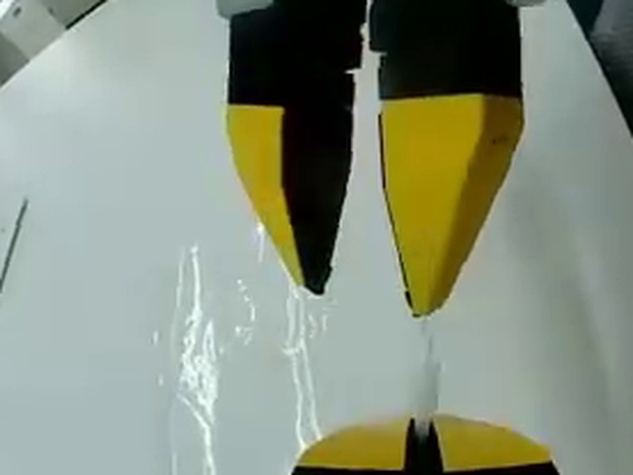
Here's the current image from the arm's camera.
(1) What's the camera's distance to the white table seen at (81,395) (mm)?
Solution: about 314 mm
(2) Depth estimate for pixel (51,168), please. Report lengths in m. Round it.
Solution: about 0.51 m
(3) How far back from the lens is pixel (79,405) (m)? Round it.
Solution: about 0.31 m
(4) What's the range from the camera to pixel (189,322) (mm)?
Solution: about 288 mm
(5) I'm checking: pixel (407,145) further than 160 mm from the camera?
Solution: no
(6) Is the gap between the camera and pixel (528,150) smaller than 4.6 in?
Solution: no
